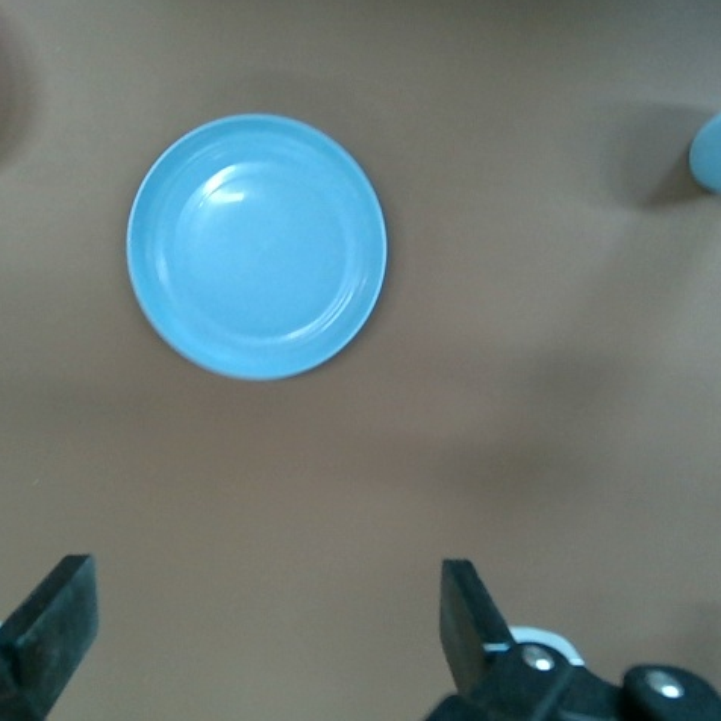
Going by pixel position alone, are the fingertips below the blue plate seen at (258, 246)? Yes.
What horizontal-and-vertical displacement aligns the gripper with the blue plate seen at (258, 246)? Shift 3.0 cm left and 11.4 cm up.
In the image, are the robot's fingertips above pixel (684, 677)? Yes.
